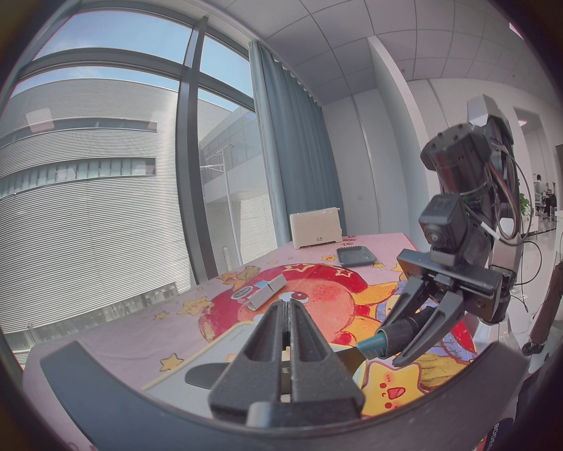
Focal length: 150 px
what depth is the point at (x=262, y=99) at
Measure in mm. Around 1036 mm.
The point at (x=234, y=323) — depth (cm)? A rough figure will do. Around 23 cm.
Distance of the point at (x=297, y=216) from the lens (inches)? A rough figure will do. Maybe 27 in.
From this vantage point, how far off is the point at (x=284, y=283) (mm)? Estimated at 350 mm.
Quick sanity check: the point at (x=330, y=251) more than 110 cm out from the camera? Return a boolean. False
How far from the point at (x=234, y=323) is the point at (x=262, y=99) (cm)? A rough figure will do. My estimate is 145 cm.
